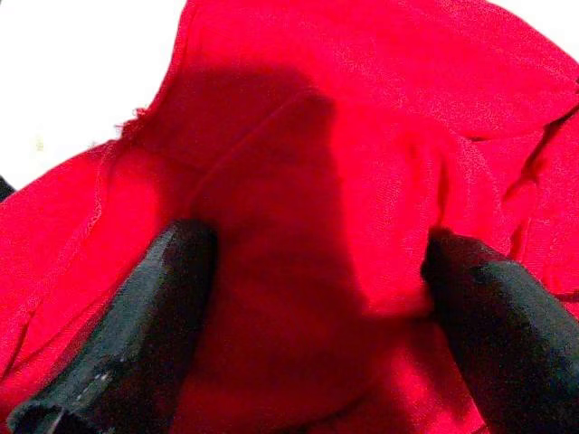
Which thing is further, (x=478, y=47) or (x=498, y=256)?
(x=478, y=47)

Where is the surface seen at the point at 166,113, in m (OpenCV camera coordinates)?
(-0.034, -0.028, 0.101)

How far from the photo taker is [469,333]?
7.6cm

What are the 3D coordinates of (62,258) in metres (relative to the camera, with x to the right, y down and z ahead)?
(-0.056, 0.011, 0.089)

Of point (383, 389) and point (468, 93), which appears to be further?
point (468, 93)

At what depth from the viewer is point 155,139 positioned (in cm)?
10.1

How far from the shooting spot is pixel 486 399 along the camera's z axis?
0.071 m

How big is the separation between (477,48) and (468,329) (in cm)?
9.0

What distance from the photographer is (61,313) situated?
0.282 feet

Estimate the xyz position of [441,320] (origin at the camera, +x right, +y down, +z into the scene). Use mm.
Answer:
(37, 26, 89)

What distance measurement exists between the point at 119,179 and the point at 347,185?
0.060m

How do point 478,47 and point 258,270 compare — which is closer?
point 258,270

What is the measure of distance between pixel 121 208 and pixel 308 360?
0.201 feet

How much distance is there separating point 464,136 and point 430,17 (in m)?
0.040

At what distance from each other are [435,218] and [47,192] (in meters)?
0.102

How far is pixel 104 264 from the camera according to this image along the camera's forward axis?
0.299 feet

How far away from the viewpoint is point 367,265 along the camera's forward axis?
8.5 centimetres

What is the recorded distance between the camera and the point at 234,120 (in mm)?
99

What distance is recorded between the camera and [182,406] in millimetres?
81

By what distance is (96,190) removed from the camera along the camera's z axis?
0.319 feet

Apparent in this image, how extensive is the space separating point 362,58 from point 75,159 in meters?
0.086
